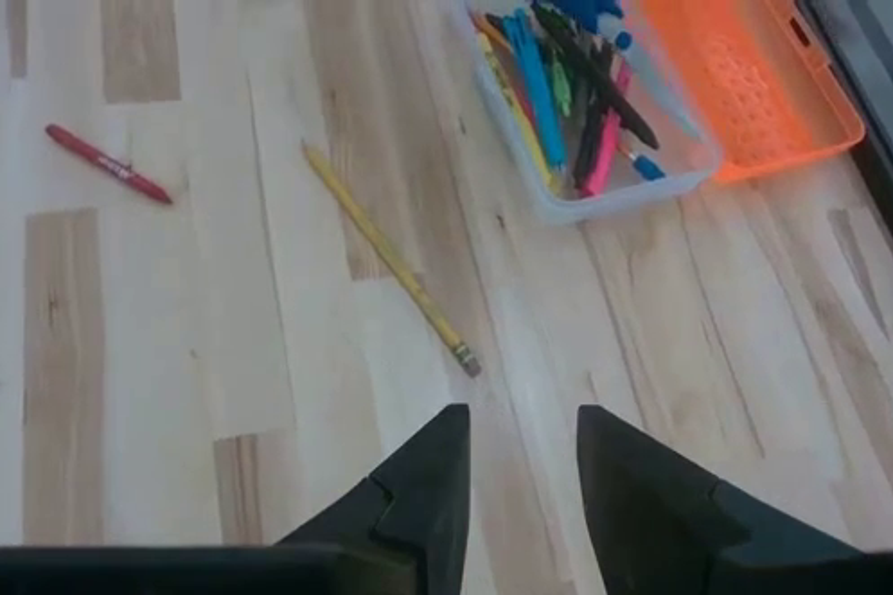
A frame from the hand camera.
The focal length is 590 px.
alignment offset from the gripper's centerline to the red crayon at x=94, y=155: Left: 238 mm / up: 31 mm.
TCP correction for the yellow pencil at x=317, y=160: Left: 109 mm / up: 25 mm.
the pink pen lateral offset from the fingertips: Right: 74 mm.
